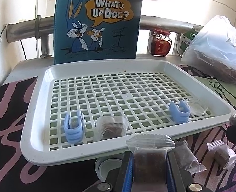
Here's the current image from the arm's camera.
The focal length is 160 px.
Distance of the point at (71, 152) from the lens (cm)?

The scene depth at the point at (71, 152) is 14 centimetres.

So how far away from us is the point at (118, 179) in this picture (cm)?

The estimated depth of the point at (118, 179) from the camera is 8 centimetres.

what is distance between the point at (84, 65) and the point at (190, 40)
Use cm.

The segment joining the point at (84, 65) and the point at (190, 40) has a length of 42 centimetres.

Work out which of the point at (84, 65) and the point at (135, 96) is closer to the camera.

Looking at the point at (84, 65) and the point at (135, 96), what sits nearer the lens is the point at (135, 96).

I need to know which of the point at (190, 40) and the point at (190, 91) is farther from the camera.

Out of the point at (190, 40) and the point at (190, 91), the one further from the camera is the point at (190, 40).

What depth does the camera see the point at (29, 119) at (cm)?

In this image, the depth of the point at (29, 119) is roughly 18 centimetres.

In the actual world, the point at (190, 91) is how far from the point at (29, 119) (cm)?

A string stretched from the point at (190, 91) to the point at (29, 119) would measure 30 centimetres.

